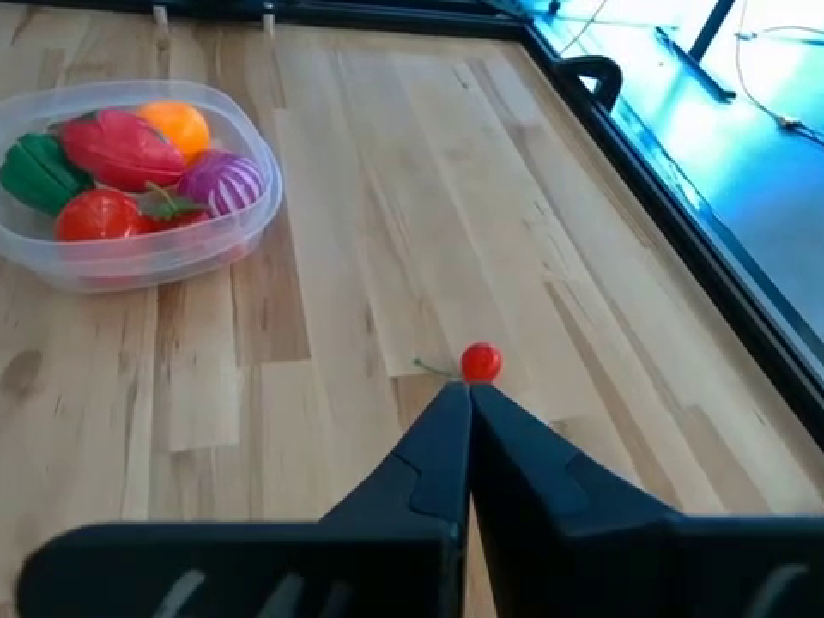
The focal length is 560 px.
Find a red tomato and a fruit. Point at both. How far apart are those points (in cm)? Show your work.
Red tomato: at (98, 215), depth: about 31.6 cm
Fruit: at (42, 179), depth: about 33.6 cm
Offset across the image: about 5.4 cm
Depth offset = 33.6 - 31.6 = 2.0 cm
Distance = sqrt(offset across the image^2 + depth offset^2) = sqrt(5.4^2 + 2.0^2) = 5.8 cm
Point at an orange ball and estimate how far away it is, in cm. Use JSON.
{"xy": [172, 117], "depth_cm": 38.6}
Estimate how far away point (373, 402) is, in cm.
32.9
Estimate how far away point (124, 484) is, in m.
0.270
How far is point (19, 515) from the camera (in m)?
0.252
